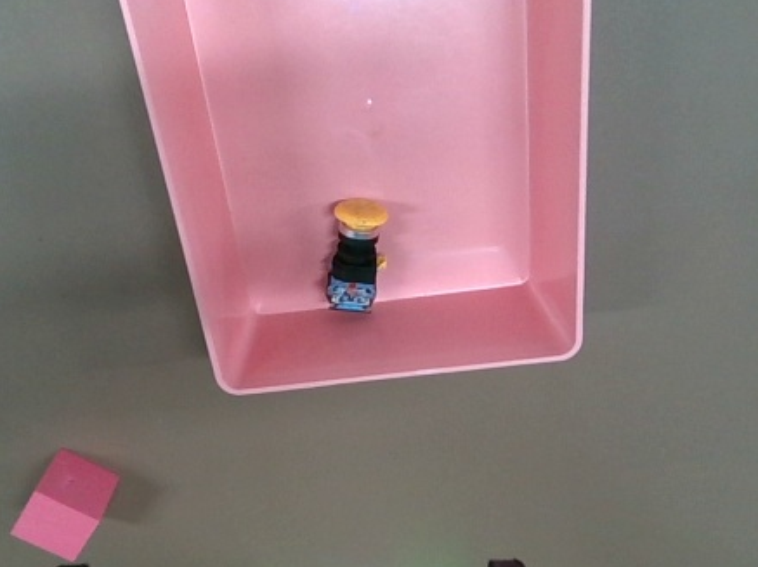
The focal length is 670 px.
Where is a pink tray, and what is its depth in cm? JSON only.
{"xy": [391, 56], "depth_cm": 44.3}
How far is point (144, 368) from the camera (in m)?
0.564
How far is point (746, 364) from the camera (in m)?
0.545
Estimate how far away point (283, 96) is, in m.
0.458
